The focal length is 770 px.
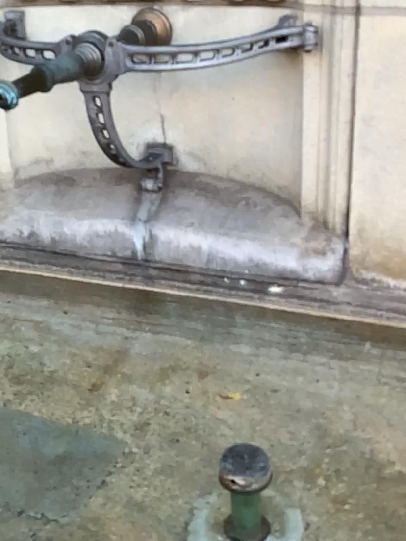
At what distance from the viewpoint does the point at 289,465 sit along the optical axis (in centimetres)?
137

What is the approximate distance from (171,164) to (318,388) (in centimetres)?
60

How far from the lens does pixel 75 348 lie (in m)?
1.96

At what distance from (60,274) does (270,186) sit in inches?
22.1

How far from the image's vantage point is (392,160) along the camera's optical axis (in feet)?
4.80

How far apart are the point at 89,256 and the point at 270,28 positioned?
678mm

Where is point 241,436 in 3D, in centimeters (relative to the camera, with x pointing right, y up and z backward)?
(7, -32, -153)

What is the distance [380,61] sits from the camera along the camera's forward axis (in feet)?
4.56

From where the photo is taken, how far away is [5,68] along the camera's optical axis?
1.68 metres

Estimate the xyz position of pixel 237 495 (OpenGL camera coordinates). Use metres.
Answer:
(0.05, -0.34, -1.21)

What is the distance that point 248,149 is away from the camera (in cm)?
167

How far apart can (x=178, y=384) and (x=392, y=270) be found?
24.4 inches

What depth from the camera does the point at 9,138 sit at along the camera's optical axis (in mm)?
1819

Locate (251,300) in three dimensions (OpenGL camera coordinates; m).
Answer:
(0.11, -0.07, -1.71)

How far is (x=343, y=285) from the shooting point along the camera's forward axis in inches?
63.5

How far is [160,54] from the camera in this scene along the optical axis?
4.64 feet
